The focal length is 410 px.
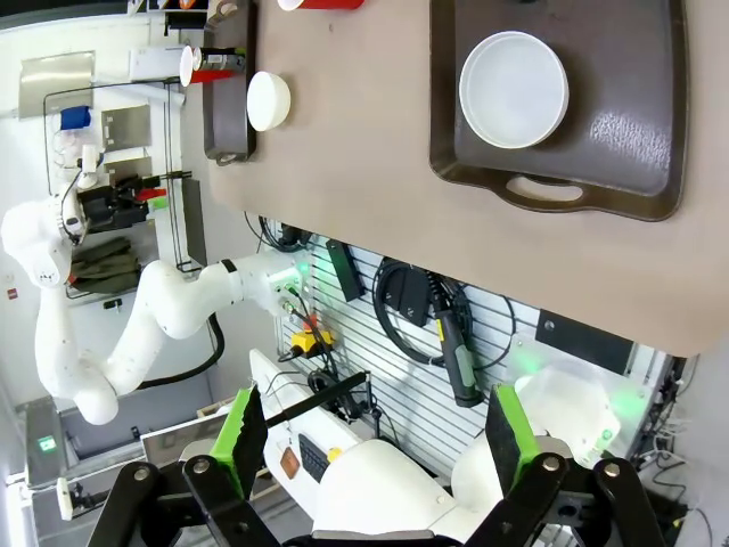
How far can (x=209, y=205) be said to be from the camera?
3665 millimetres

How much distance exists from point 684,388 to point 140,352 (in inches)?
60.13

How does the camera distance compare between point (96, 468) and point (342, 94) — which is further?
point (96, 468)

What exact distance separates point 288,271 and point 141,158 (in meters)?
3.631

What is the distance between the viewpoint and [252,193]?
0.901 m

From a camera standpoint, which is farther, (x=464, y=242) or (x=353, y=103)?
(x=353, y=103)

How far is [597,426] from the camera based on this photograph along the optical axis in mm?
486

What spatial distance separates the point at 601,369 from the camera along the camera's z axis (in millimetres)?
511

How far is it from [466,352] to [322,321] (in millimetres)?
482

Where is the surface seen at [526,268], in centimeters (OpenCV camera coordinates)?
(17.9, -1.6, 43.5)

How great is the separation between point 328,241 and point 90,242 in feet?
12.153

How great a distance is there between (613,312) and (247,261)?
2.919 feet

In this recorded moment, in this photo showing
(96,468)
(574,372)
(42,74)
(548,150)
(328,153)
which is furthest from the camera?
(96,468)

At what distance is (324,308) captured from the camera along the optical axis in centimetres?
105.2

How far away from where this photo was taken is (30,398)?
3619 mm

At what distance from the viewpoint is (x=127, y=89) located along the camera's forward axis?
11.064ft

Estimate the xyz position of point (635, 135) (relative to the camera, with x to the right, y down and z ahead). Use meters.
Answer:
(0.245, -0.135, 0.303)

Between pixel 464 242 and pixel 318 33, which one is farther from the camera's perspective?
pixel 318 33

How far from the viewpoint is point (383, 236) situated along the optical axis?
0.603m

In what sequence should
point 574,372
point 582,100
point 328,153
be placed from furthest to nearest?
point 328,153 > point 574,372 > point 582,100

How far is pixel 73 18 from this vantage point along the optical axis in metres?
2.699

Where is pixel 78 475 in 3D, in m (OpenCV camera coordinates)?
(-3.073, 2.062, 3.309)

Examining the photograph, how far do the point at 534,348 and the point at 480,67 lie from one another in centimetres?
42.4
